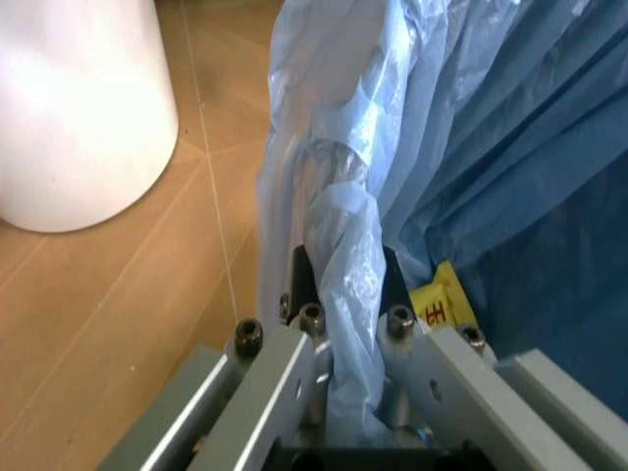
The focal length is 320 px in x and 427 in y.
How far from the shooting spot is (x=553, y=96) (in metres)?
0.179

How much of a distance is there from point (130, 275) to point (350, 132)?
0.529 m

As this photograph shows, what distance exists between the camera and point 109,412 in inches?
17.14

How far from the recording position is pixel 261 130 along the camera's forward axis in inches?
26.62

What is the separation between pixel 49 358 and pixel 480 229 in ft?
1.856

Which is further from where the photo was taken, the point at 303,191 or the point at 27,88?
the point at 27,88

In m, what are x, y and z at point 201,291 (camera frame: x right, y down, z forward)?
(-0.179, 0.066, 0.520)

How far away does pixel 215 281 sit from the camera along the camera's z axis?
0.530 metres

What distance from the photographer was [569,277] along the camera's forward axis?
0.207 metres

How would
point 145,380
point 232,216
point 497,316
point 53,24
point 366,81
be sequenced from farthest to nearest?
point 232,216, point 145,380, point 53,24, point 497,316, point 366,81

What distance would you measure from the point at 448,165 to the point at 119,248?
0.525 metres

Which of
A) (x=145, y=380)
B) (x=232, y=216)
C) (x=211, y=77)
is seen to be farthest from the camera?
(x=211, y=77)

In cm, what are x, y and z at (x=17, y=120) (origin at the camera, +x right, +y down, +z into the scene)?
(-36.6, -11.0, 39.4)

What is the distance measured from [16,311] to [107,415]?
7.77 inches

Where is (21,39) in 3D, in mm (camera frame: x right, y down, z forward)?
(-317, -162, 347)

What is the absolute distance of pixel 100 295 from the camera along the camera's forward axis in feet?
1.637

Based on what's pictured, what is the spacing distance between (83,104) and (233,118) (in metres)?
0.300

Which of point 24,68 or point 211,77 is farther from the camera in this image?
point 211,77

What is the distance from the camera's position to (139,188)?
56.2cm

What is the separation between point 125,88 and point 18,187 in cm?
18.8

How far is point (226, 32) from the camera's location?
2.630ft

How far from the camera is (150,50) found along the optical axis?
1.623ft

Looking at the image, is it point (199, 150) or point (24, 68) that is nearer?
point (24, 68)
